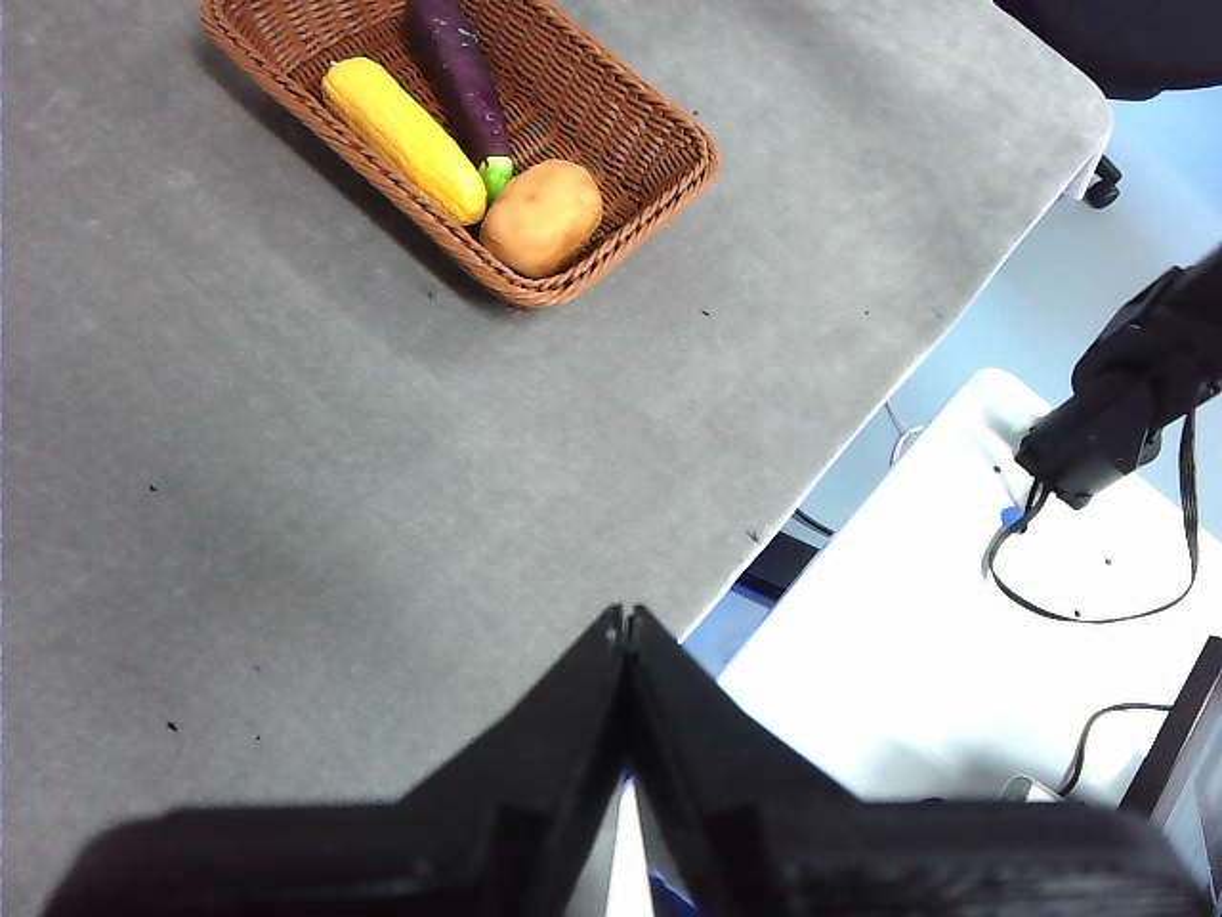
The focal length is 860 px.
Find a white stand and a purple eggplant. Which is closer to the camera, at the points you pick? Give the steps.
White stand: pixel (955, 652), depth ≈ 52.7 cm
Purple eggplant: pixel (461, 65), depth ≈ 58.2 cm
Comparison: 52.7 < 58.2
Answer: white stand
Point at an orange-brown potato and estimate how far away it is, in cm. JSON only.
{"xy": [539, 214], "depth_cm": 54.5}
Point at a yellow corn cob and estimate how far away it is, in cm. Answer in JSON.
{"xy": [403, 140], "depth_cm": 53.9}
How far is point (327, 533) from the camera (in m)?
0.459
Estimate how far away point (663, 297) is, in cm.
58.5
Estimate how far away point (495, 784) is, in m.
0.081
